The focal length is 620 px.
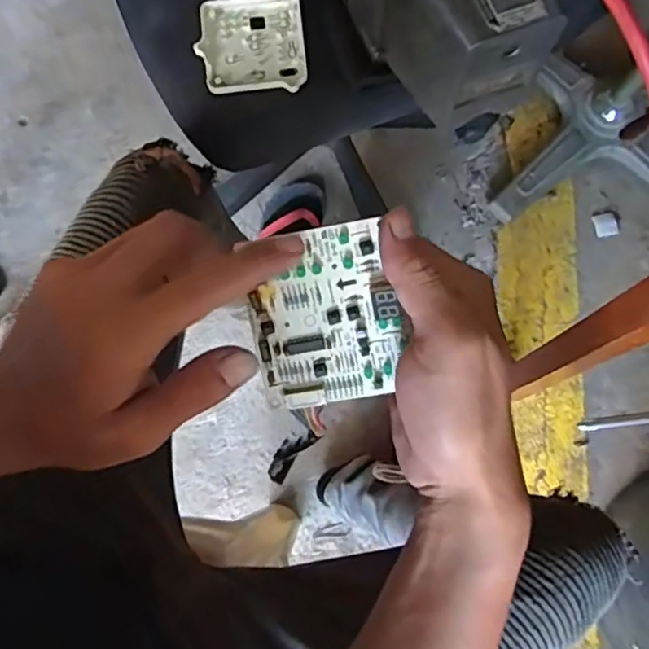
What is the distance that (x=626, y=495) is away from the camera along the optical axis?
0.967 meters

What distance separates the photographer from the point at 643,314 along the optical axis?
562mm

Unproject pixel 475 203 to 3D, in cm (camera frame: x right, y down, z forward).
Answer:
(28.2, -22.6, 114.4)

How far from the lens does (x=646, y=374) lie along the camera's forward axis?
106.9 centimetres

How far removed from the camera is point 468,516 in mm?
286

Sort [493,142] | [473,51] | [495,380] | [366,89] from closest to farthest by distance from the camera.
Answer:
[495,380] < [473,51] < [366,89] < [493,142]

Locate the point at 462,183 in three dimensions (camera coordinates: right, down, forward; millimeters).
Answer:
(262, -267, 1163)

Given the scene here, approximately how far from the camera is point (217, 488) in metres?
1.025

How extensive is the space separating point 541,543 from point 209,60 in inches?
21.93

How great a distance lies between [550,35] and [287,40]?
0.264m

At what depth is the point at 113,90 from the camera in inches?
47.10

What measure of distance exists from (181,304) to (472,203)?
0.954 metres

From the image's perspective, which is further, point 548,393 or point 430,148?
point 430,148

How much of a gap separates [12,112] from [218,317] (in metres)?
0.585

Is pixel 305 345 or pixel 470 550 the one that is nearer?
pixel 470 550

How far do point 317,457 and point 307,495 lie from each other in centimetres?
6.4

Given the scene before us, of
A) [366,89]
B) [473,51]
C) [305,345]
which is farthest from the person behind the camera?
[366,89]

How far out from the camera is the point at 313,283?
307 millimetres

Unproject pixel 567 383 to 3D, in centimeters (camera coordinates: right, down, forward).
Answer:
(42.3, 10.2, 107.2)

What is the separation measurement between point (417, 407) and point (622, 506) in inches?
32.97

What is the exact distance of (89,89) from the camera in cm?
120.0

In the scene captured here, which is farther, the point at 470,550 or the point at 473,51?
the point at 473,51

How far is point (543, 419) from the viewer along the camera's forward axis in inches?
41.07
